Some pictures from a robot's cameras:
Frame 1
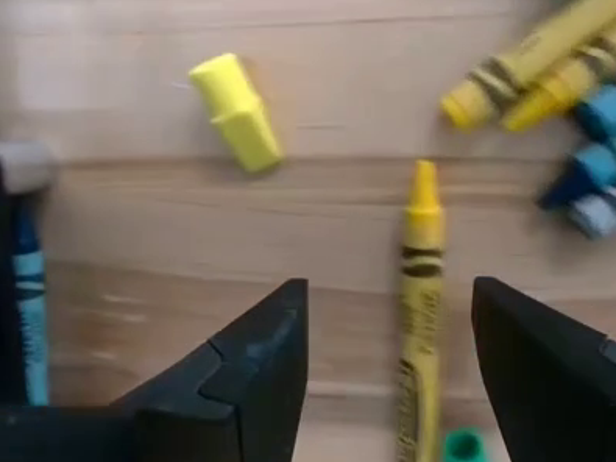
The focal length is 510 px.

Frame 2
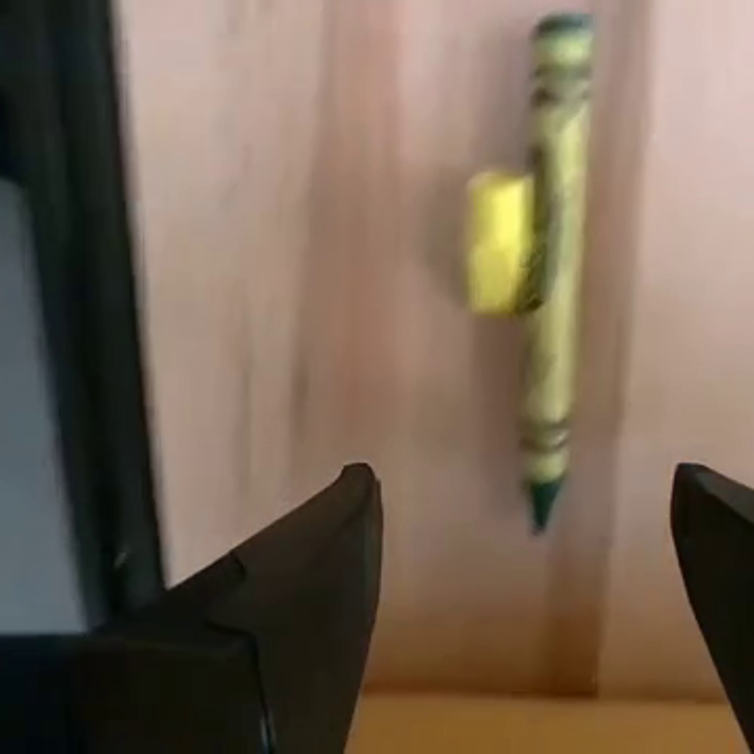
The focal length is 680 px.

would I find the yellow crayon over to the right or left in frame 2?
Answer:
right
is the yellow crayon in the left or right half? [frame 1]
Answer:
right
